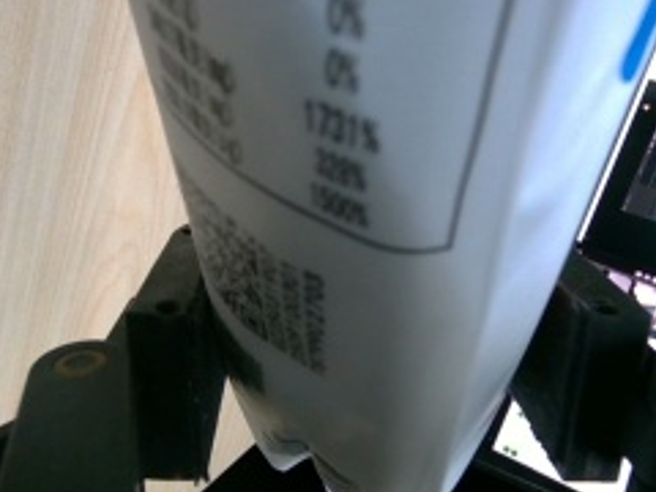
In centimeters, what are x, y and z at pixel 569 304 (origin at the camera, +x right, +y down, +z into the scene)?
(3.2, 0.8, 8.0)

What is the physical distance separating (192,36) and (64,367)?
0.042 meters

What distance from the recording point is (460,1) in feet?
0.125

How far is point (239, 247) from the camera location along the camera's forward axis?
2.48 inches

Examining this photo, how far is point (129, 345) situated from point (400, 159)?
0.155ft

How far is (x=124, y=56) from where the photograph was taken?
8.32 inches

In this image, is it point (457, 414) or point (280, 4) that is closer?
point (280, 4)

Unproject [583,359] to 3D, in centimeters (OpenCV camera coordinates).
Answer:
(3.3, 1.4, 7.8)

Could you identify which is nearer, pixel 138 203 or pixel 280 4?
pixel 280 4

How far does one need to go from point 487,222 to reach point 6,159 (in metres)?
0.177

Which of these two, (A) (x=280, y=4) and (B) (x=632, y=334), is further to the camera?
(B) (x=632, y=334)

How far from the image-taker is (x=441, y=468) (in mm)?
76

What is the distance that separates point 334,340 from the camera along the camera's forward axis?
64 millimetres

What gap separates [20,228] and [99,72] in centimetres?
6.1

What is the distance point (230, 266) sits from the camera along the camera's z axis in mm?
67

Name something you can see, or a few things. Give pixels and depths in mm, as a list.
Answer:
- pouch [356, 129]: 46 mm

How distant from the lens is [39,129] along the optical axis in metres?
0.189

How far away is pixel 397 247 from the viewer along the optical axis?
53mm
